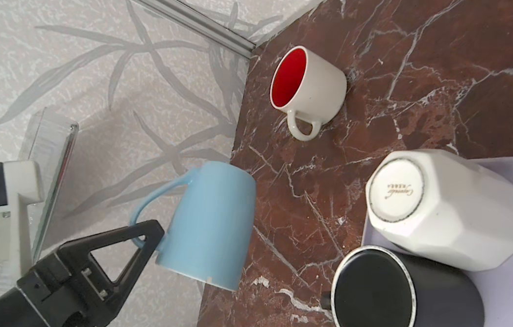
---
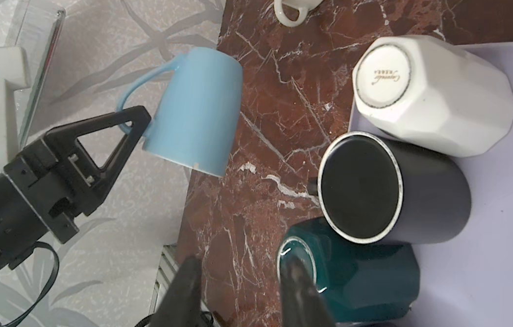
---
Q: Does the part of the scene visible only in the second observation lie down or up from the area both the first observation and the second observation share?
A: down
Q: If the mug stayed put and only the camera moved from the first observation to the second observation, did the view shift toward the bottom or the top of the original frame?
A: the bottom
